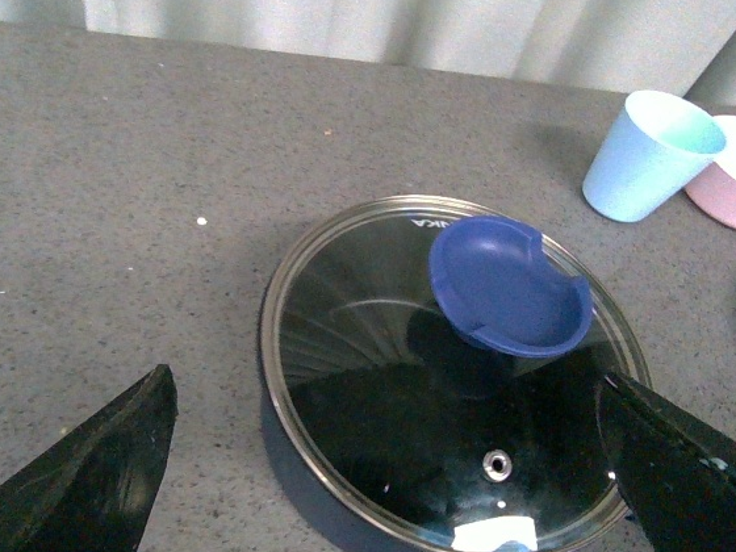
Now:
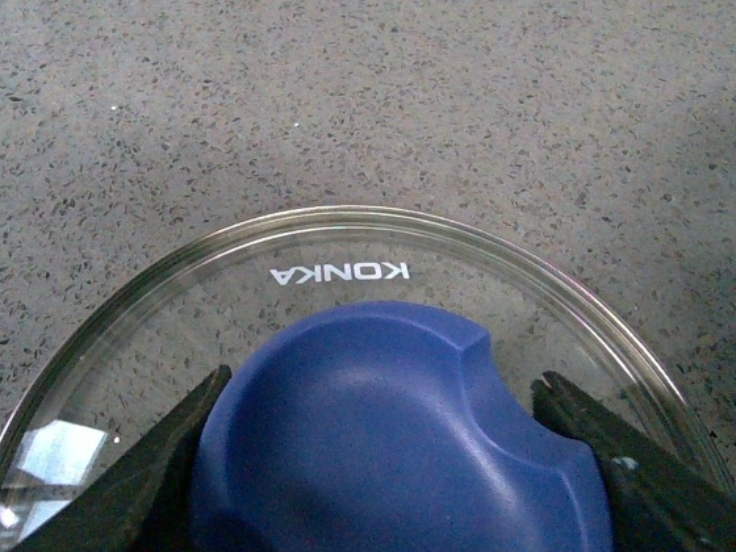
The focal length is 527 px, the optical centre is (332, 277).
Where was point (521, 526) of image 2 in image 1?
moved
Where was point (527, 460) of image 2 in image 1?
moved
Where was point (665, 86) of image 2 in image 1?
[235, 219]
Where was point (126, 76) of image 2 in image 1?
out of view
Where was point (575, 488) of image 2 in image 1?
on the gripper
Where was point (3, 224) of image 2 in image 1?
out of view
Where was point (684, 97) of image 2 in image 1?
[244, 226]
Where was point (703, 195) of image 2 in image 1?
[245, 286]
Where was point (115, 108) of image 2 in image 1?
out of view
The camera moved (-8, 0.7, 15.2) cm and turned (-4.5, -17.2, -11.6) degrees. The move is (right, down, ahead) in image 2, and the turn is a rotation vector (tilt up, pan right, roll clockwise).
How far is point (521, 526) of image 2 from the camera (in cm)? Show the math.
Same point in image 1: it moved, so can't triangulate
Depth by eye ≈ 7.5 cm
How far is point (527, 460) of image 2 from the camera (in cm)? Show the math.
Same point in image 1: it moved, so can't triangulate
Depth by eye ≈ 7.7 cm
